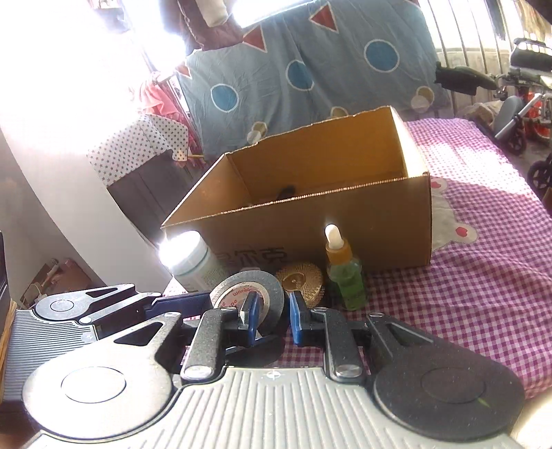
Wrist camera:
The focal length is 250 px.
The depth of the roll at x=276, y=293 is 14.1 cm.
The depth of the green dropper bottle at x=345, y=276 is 21.0 cm.
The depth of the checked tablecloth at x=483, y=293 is 17.5 cm.
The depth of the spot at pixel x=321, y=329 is 9.0 cm.
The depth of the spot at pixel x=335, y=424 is 4.1 cm.
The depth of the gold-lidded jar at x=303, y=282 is 23.3 cm.
